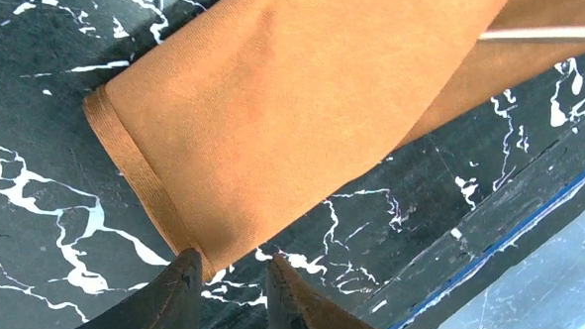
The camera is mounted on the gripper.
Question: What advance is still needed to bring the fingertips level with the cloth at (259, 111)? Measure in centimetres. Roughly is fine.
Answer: 4

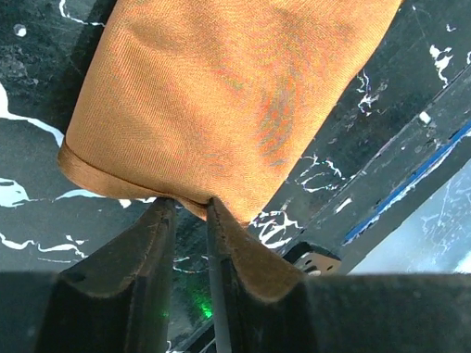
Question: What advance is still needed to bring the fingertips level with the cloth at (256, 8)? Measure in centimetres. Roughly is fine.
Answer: 2

